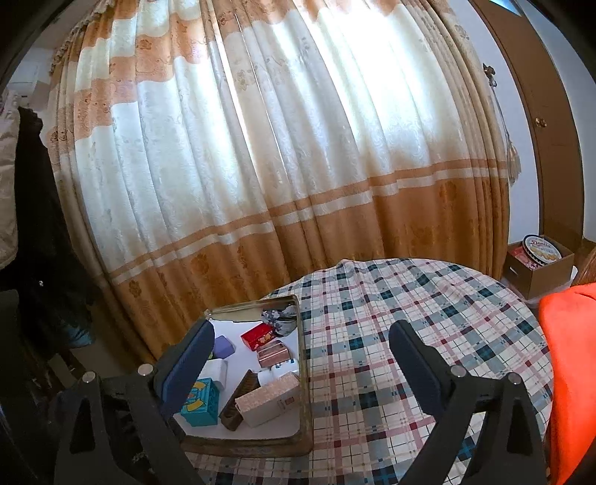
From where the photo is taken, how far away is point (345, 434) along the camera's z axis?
190 millimetres

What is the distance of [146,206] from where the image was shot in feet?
2.328

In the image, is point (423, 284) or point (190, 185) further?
point (190, 185)

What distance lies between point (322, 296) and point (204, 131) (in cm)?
61.8

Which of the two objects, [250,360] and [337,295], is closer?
[250,360]

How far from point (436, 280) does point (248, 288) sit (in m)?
0.585

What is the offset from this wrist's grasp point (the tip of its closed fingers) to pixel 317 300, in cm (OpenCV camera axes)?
(3.5, 5.2, 33.6)

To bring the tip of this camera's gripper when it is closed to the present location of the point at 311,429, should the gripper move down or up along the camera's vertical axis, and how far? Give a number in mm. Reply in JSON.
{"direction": "down", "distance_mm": 148}

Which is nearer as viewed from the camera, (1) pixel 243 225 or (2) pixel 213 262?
(1) pixel 243 225

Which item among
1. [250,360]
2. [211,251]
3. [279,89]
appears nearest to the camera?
[250,360]

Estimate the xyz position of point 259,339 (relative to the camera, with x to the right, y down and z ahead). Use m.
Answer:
(-0.067, 0.136, 0.359)

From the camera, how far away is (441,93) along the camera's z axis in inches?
20.35

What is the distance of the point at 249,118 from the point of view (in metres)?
0.612

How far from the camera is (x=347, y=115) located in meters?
0.614

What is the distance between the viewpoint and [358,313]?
39.5 centimetres

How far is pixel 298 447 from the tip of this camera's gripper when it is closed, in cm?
15.5

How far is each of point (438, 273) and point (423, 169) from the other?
0.440m

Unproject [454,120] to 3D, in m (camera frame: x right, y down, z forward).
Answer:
(0.518, -0.461, 0.538)

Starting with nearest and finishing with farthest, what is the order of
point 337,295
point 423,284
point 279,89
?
point 423,284, point 337,295, point 279,89

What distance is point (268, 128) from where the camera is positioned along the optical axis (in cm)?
61.6

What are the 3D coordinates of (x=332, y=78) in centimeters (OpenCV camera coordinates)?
(9.2, -52.3, 51.6)

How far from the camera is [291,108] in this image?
0.574m

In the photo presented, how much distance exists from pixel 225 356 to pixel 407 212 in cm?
70.9

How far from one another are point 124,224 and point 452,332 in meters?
1.115

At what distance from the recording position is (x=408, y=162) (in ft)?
2.185

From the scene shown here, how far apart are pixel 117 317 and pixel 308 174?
1132mm

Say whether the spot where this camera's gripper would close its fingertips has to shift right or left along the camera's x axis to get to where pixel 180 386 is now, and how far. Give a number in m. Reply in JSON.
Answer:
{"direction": "left", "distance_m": 0.047}
